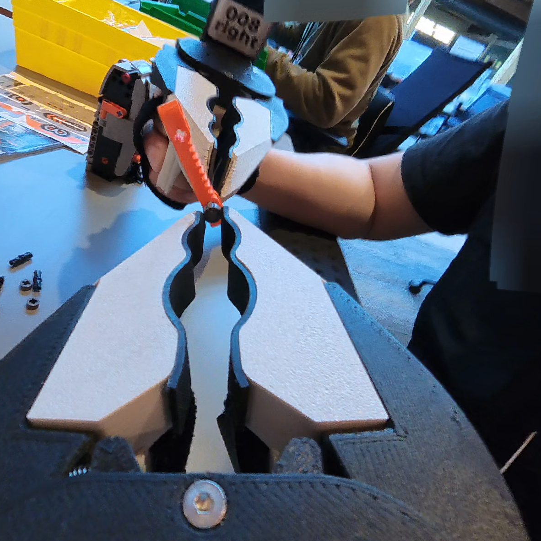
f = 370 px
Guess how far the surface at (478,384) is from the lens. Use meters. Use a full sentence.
Relative to the camera, the surface at (478,384) sits at a depth of 0.297 m.
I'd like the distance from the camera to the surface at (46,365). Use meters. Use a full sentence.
Along the camera's viewing axis, the surface at (46,365) is 0.070 m out.
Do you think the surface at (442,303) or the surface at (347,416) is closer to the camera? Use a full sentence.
In the comparison between the surface at (442,303) and the surface at (347,416), the closer to the camera is the surface at (347,416).
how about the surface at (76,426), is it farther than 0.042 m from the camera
Yes.
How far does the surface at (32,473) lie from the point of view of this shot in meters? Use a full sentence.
The camera is separated from the surface at (32,473) by 0.054 m.
